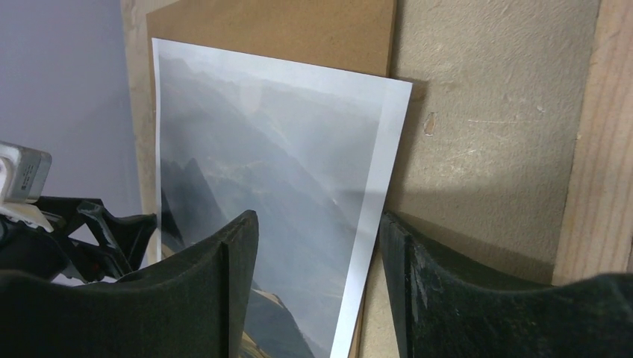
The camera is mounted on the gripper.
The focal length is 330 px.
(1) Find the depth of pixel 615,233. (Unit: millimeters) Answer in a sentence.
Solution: In this image, the depth of pixel 615,233 is roughly 83 millimeters.
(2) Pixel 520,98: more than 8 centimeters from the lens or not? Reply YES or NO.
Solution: YES
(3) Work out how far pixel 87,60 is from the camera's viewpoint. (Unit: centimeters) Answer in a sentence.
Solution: Measured from the camera, pixel 87,60 is 41.2 centimeters away.
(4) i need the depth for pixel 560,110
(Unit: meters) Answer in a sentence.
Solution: From where the picture was taken, pixel 560,110 is about 0.100 meters away.
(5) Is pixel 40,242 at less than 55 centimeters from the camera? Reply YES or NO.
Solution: YES
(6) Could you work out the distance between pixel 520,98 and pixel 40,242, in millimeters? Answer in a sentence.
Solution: The segment joining pixel 520,98 and pixel 40,242 has a length of 360 millimeters.
